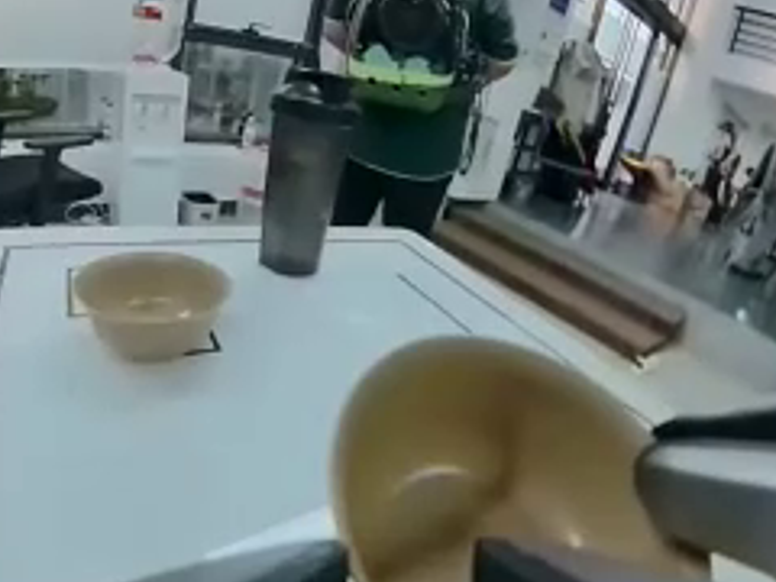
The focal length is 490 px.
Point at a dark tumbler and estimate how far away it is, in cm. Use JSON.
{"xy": [308, 114], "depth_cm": 43.8}
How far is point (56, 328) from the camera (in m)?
0.340
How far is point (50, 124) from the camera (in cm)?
231.5
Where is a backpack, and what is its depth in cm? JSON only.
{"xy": [409, 27], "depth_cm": 124.3}
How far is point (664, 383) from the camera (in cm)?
228.0
